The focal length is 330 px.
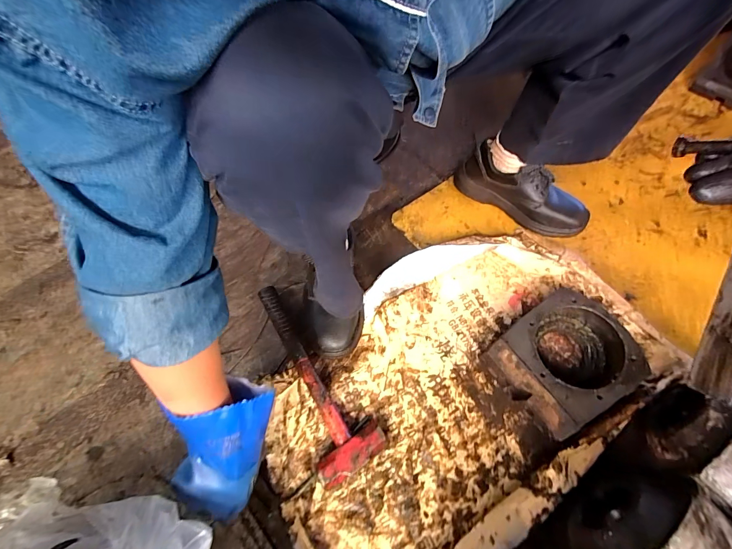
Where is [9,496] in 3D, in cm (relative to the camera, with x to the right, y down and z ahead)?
(-45.3, 28.2, 42.1)

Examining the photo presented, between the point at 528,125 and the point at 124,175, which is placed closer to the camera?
the point at 124,175

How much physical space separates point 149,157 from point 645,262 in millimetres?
800

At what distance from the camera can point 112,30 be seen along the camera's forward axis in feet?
0.458

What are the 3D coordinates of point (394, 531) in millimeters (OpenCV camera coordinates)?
(39, 350, 451)

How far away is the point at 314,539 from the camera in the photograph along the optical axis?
1.491ft

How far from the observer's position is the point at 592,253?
2.140ft

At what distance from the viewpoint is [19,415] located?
550 mm

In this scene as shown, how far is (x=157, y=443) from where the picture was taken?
51.9 centimetres

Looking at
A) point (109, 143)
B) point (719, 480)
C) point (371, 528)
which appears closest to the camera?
point (109, 143)

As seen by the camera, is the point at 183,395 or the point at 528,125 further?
the point at 528,125

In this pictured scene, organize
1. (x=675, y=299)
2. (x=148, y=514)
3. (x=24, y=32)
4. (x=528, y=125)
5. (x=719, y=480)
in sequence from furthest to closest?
(x=675, y=299) → (x=528, y=125) → (x=148, y=514) → (x=719, y=480) → (x=24, y=32)

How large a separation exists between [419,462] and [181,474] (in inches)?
12.58

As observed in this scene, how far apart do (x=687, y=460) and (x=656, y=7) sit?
1.501 feet

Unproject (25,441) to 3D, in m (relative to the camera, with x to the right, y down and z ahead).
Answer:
(-0.545, 0.268, 0.529)

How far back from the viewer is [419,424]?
50.6 centimetres

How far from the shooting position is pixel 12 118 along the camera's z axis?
185 mm

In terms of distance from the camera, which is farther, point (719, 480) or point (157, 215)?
point (719, 480)

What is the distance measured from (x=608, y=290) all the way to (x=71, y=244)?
29.42 inches

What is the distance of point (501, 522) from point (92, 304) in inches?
20.11

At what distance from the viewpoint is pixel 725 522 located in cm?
31.5

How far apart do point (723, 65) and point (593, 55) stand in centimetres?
81.3

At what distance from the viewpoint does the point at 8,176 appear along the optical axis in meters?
0.744
